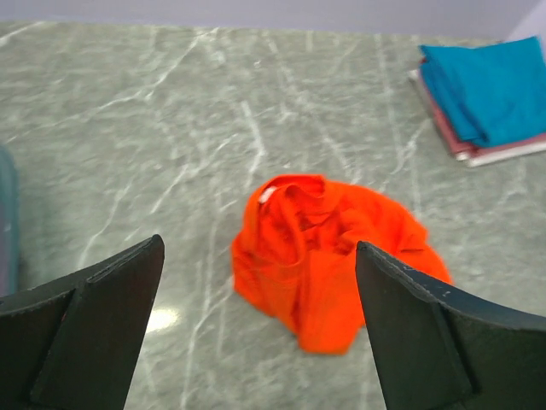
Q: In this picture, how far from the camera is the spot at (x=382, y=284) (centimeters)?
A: 11.3 centimeters
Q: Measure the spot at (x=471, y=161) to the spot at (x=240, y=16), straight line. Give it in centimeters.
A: 46.5 centimeters
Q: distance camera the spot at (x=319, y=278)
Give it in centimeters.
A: 34.4 centimeters
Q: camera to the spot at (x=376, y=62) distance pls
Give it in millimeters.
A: 633 millimeters
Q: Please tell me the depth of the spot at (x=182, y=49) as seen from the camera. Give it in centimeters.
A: 53.8 centimeters
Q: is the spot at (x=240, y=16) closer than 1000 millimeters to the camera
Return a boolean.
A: true
